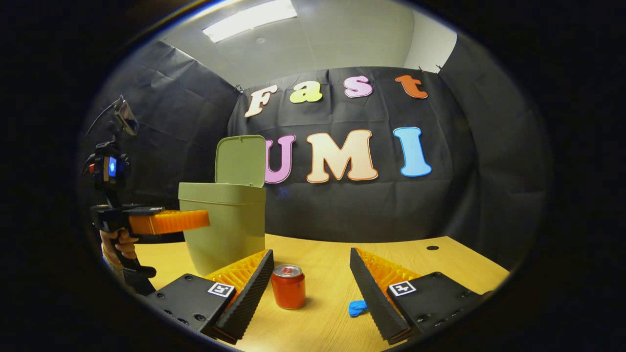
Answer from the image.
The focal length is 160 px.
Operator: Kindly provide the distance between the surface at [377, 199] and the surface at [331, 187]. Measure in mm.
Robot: My estimate is 252 millimeters.
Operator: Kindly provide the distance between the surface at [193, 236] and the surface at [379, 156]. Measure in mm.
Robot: My estimate is 846 millimeters.
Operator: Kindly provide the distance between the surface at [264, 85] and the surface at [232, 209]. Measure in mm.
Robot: My estimate is 1453 millimeters.
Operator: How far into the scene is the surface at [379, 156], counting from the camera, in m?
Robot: 0.751 meters or so.
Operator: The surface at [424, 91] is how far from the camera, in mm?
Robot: 685 millimeters from the camera.
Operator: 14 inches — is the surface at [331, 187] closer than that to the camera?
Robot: no
